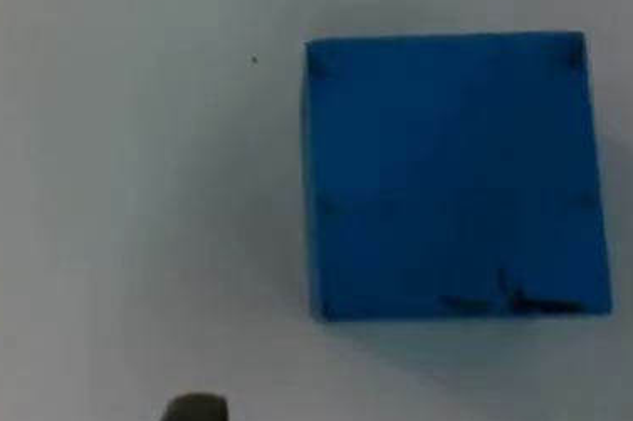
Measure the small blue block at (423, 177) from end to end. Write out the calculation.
Real span ≈ 5.0 cm
Opposite edges: (305, 181), (597, 173)
Apparent span = sqrt((597 - 305)^2 + (181 - 173)^2) = 292 px
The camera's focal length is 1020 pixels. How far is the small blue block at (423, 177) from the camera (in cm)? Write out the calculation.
Distance = focal length * real span / apparent span = 1020 * 5.0 / 292 = 17.5 cm
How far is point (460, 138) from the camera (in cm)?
17.8
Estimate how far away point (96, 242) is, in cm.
22.6
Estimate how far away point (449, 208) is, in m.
0.18
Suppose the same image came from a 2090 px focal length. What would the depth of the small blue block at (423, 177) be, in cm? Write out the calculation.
Distance = focal length * real span / apparent span = 2090 * 5.0 / 292 = 35.8 cm
